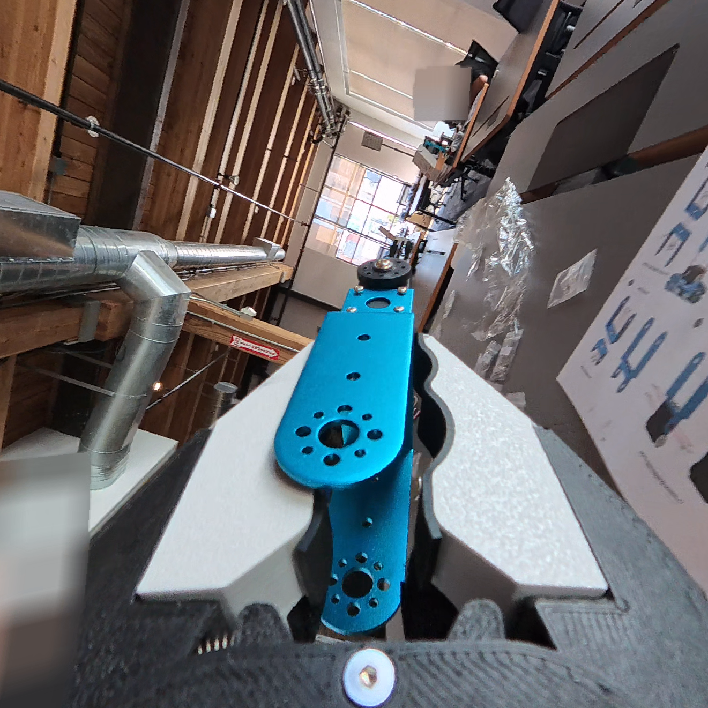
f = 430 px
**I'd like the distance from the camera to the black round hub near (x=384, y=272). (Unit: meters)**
0.152m

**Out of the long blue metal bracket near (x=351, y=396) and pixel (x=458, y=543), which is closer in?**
pixel (x=458, y=543)

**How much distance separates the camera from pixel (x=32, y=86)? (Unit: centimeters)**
250.5cm

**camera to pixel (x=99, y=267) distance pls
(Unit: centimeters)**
279.8cm

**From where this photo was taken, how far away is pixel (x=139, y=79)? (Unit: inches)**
136.2in

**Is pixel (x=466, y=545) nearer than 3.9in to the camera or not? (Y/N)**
Y

